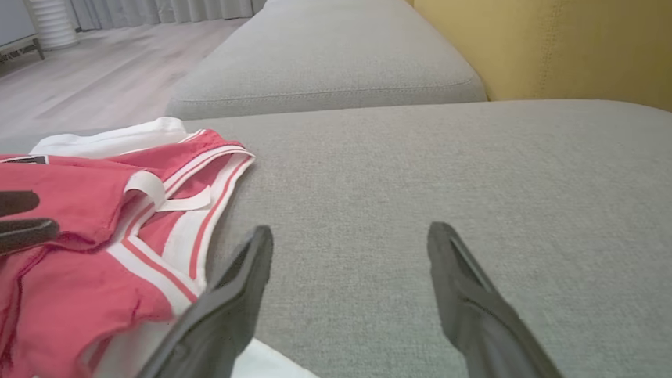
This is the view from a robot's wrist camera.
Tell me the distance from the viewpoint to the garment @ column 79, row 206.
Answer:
Approximately 23.5 cm.
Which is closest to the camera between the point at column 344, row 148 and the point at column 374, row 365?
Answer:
The point at column 374, row 365.
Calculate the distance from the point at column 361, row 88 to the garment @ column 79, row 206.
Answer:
Approximately 48.2 cm.
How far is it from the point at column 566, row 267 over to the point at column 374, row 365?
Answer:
Approximately 12.2 cm.
